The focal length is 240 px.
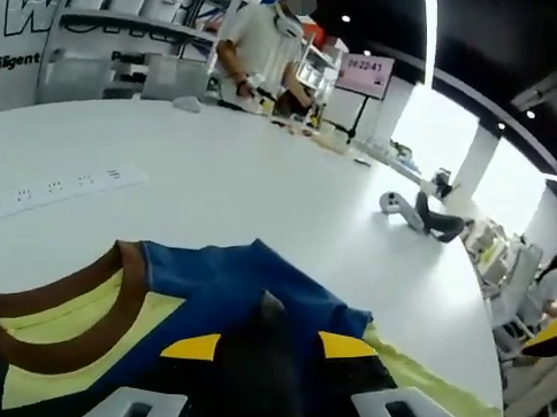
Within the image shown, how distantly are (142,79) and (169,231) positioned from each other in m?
2.12

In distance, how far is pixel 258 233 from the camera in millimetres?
267

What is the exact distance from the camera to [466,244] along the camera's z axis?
3951 mm

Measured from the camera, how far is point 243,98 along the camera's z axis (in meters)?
1.12

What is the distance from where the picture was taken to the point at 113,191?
0.748ft

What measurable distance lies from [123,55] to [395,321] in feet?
9.06

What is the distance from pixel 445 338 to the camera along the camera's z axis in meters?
0.22

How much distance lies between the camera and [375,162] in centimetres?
141.8

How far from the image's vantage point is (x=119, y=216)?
0.20m

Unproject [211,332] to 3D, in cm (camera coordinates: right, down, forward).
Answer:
(-4.2, 7.8, 13.6)

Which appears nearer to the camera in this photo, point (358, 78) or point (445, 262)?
point (445, 262)

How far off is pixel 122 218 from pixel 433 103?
593.4 cm

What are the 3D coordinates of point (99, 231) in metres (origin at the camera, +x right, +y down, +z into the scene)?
(-0.157, 0.017, 0.172)

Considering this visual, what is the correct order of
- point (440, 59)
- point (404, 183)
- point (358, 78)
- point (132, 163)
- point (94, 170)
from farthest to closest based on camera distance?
point (440, 59), point (358, 78), point (404, 183), point (132, 163), point (94, 170)

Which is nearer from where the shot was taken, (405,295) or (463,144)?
(405,295)

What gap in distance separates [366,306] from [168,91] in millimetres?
2085

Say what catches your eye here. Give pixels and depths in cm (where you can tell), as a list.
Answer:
- brown collar [66, 321]
- person [261, 45]: 105.5 cm
- white power strip [43, 194]
- garment [227, 286]: 17.6 cm
- white table [238, 183]: 36.5 cm

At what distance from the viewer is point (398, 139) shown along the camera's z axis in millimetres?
4828
